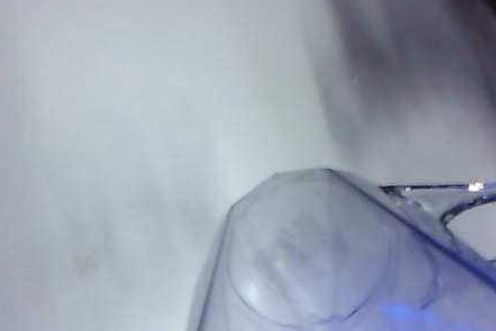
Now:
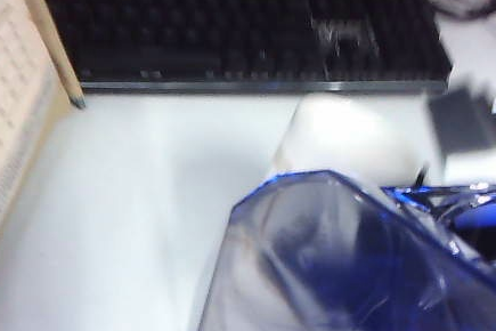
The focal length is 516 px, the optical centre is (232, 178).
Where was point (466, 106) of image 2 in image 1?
moved
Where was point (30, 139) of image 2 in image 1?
out of view
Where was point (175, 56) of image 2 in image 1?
out of view
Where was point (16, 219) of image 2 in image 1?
out of view
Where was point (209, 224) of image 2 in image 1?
[106, 80]
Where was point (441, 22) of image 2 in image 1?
out of view
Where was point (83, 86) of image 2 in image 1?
out of view
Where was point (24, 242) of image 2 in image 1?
out of view
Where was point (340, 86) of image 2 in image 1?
out of view
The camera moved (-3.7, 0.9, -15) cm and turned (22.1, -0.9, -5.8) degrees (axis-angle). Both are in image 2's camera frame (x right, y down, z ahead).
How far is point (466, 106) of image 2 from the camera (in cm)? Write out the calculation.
In image 1: it moved, so can't triangulate
Estimated depth ~ 22.0 cm
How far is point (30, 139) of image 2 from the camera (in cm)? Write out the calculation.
In image 1: out of view, so can't triangulate
Estimated depth ~ 33.6 cm
